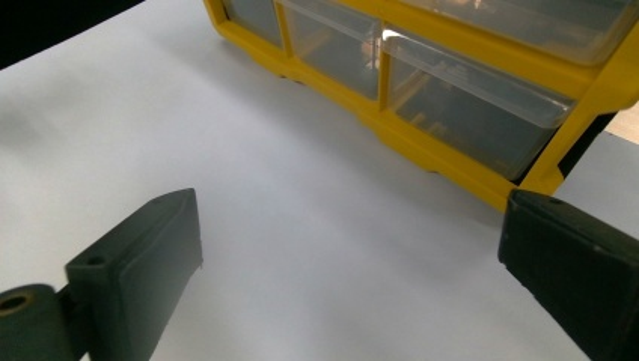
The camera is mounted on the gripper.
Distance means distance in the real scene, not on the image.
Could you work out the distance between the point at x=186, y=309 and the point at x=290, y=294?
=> approx. 7.4 centimeters
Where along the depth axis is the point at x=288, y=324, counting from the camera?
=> approx. 21.5 centimeters
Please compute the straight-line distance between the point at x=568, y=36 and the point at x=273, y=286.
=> approx. 21.7 centimeters
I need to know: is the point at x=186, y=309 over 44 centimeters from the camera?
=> no
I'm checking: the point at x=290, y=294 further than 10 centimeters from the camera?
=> yes
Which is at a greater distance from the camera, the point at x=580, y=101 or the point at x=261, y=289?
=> the point at x=261, y=289
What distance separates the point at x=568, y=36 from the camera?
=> approx. 14.4 centimeters
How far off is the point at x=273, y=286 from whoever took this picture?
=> approx. 23.0 centimeters
